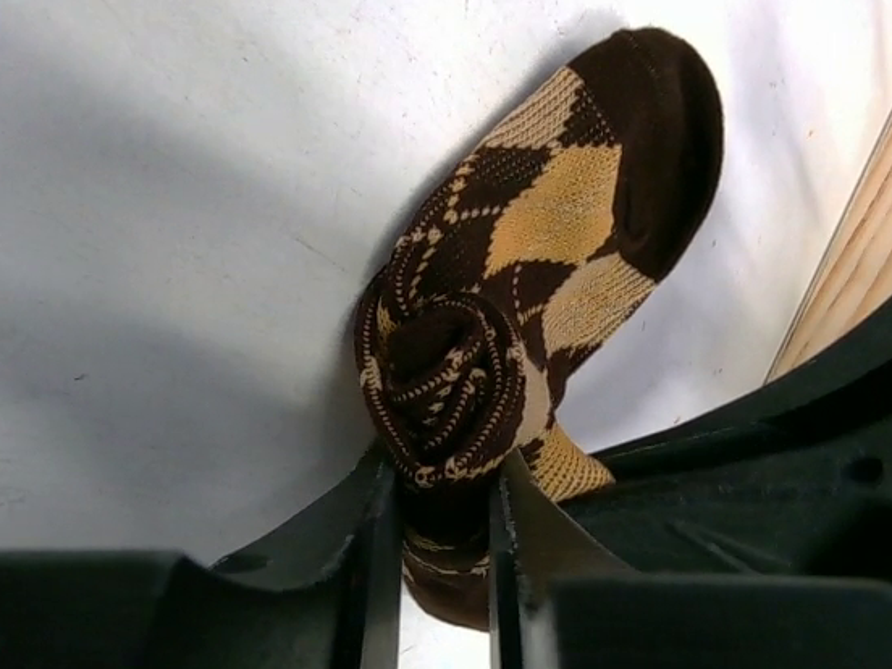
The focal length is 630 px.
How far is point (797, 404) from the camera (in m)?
0.17
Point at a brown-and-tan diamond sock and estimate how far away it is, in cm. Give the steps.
Location: (579, 202)
Edge pixels: (413, 593), (612, 36)
Apparent size = √((612 − 413)² + (593 − 36)²) = 591 px
True size ≈ 14.6 cm
Distance = focal length × true size / apparent size = 630 × 14.6 / 591 = 15.6 cm
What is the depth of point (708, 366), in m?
0.31
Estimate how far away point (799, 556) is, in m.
0.16
